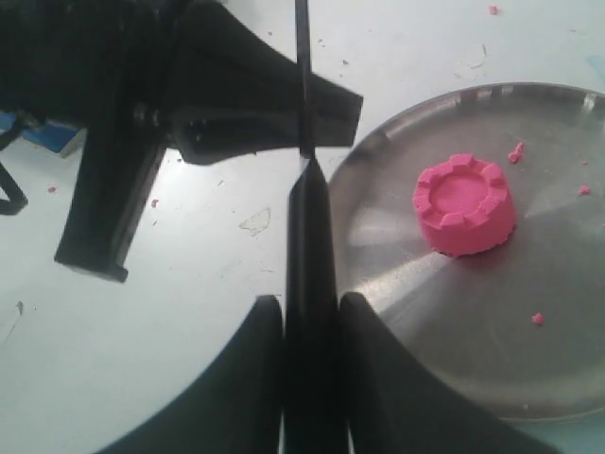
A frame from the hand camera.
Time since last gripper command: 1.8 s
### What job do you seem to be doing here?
Shaping or handling pink dough

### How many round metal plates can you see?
I can see one round metal plate.

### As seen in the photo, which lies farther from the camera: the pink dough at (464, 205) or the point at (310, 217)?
The pink dough.

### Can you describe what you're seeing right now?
I see a pink, dough-like lump with a notched rim on a round metal plate, with small pink crumbs scattered around on a white surface and black gripper parts in front.

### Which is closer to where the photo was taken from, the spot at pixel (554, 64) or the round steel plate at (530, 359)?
The round steel plate at (530, 359).

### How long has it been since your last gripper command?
It has been 1.8 s since my last gripper command.

